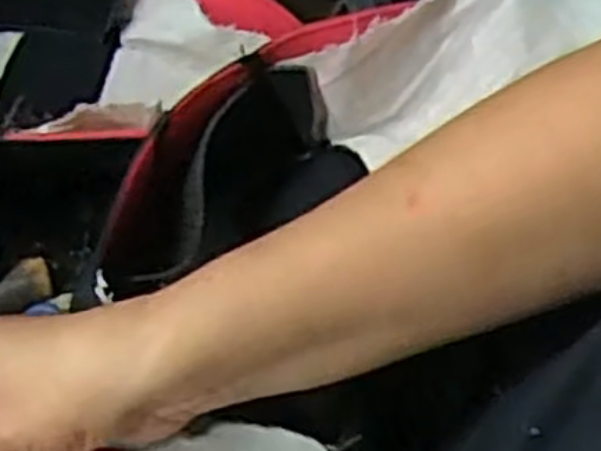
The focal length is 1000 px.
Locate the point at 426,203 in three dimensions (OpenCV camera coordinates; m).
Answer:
(0.041, -0.007, 0.336)

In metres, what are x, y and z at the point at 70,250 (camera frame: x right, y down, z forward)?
(-0.126, 0.014, 0.539)

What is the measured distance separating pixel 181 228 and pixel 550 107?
0.180 meters

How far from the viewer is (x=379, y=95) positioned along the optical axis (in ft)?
1.606

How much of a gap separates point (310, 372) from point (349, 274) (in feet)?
0.144

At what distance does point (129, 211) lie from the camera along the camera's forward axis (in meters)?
0.433

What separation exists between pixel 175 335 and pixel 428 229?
3.63 inches

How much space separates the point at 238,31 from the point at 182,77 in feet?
0.195

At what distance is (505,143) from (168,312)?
0.411ft

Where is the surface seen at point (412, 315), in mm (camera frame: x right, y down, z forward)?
(39, 31, 347)

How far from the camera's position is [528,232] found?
33.4 centimetres

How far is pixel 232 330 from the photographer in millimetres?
340

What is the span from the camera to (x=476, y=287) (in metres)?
0.343

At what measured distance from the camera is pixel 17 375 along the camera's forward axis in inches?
13.62

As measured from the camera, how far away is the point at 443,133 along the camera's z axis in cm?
35.3

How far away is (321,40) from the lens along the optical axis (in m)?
0.461

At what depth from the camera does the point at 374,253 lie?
340 mm
